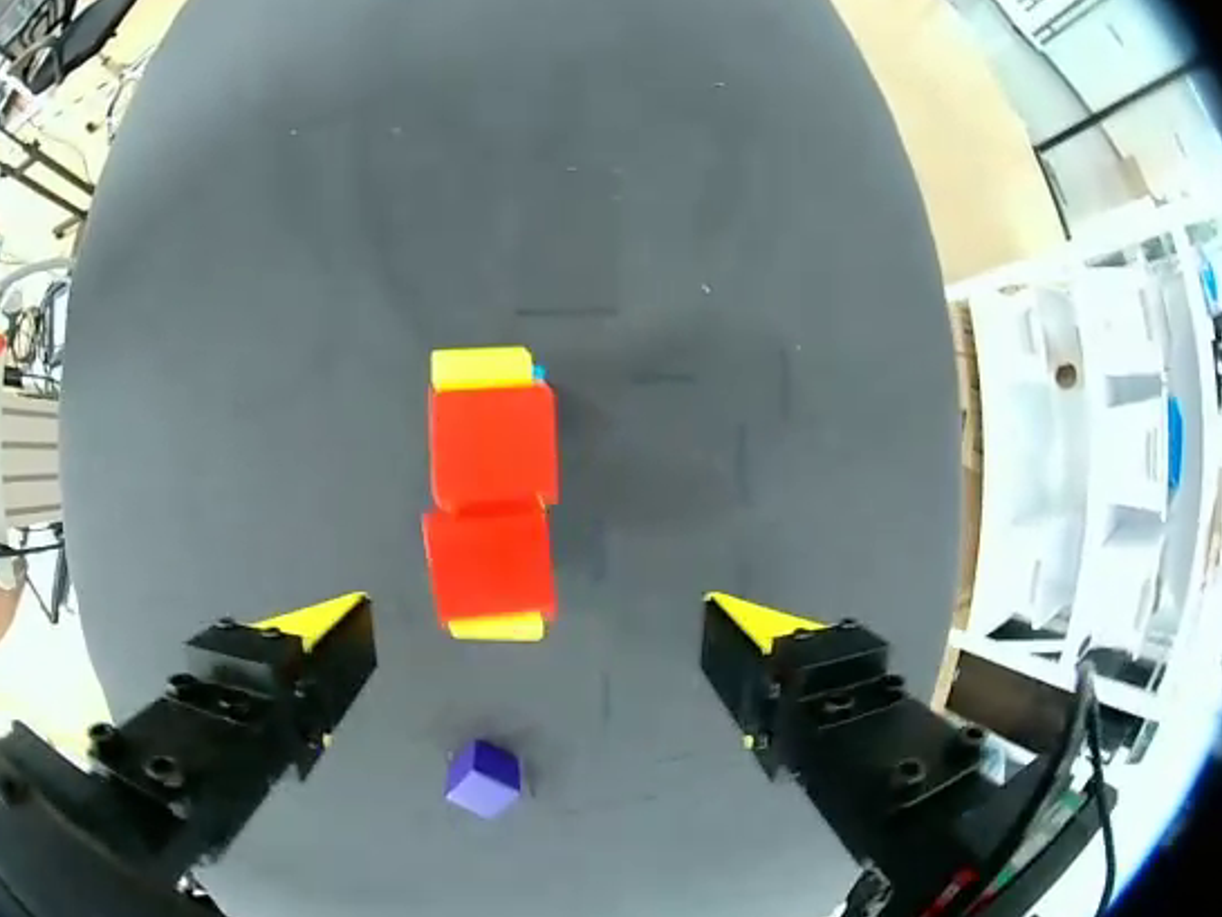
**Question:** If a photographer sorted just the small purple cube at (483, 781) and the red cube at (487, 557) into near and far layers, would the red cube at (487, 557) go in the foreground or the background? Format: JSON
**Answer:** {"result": "the foreground"}

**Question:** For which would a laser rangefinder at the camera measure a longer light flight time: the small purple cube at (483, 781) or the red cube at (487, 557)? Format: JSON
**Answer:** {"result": "the small purple cube"}

